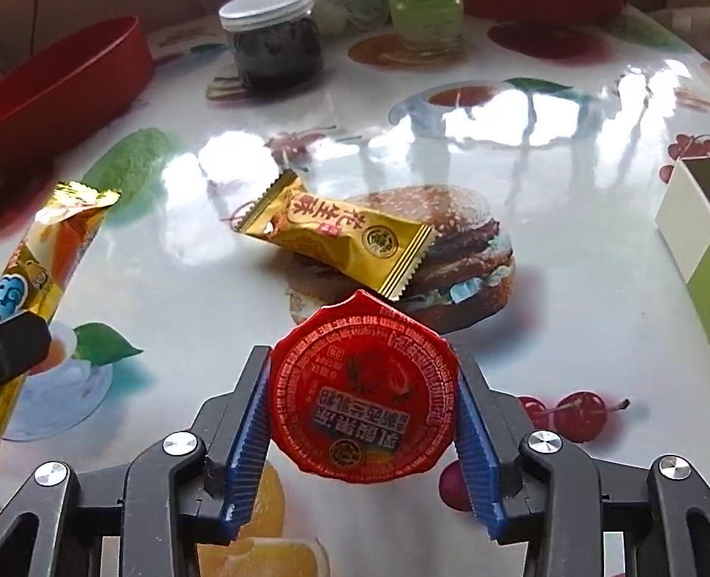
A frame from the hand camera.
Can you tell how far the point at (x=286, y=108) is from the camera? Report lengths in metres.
0.273 m.

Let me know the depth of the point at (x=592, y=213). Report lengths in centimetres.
18.2 cm.

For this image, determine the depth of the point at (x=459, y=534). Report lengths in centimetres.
11.9 cm.

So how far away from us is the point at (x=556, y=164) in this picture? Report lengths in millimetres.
204 mm.

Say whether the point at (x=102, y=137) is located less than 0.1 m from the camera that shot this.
Nope.

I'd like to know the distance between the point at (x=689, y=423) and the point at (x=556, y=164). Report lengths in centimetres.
14.0 cm.

